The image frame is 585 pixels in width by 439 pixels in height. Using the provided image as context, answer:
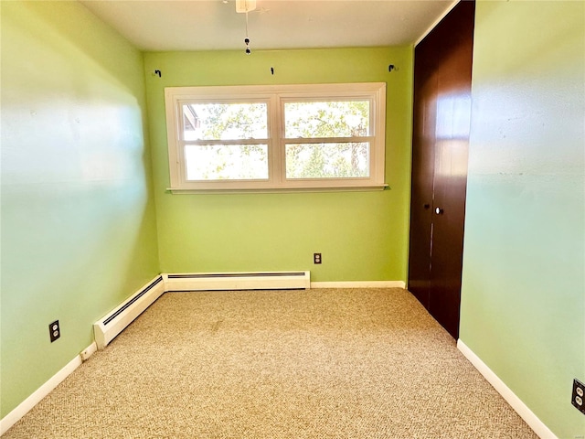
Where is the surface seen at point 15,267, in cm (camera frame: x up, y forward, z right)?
(-25, 152, -141)

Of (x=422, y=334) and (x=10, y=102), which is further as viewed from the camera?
(x=422, y=334)

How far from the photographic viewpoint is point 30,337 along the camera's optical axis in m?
1.61

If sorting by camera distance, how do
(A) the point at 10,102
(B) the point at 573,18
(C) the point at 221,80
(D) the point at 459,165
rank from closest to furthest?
(B) the point at 573,18 < (A) the point at 10,102 < (D) the point at 459,165 < (C) the point at 221,80

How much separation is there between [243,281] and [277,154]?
1374 millimetres

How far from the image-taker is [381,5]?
84.3 inches

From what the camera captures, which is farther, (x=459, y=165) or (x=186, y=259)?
(x=186, y=259)

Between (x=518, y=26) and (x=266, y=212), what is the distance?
233 cm

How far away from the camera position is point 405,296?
292cm

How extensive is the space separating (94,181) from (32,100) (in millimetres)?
643

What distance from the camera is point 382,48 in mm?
2871

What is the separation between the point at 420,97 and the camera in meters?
2.68

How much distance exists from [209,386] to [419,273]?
2035 mm

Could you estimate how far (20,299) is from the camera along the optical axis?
1.54m

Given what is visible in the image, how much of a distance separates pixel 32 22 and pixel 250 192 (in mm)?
1936

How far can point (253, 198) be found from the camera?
3.10m

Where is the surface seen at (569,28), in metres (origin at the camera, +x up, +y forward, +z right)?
(0.77, 1.20, 1.12)

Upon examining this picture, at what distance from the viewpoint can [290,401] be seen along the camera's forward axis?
159 centimetres

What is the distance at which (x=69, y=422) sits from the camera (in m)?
1.48

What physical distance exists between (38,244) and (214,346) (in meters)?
1.24

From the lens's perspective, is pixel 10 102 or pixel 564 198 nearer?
pixel 564 198

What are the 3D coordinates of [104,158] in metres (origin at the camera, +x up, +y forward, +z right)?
(0.47, 2.29, -1.45)

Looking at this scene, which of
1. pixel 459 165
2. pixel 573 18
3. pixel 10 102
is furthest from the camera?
pixel 459 165
